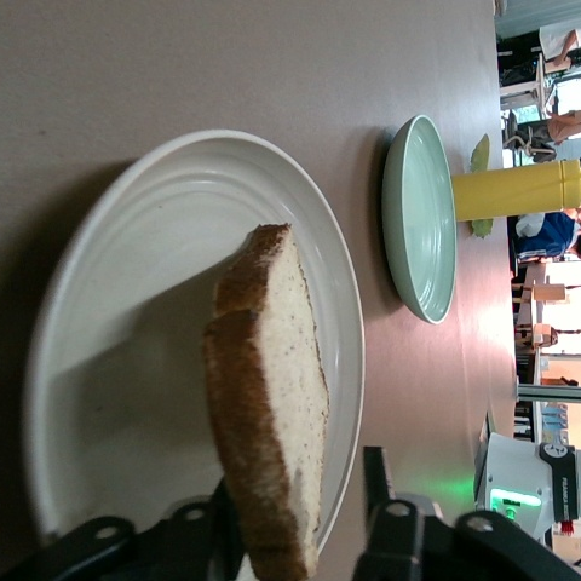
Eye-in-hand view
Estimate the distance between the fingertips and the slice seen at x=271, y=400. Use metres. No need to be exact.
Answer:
0.08
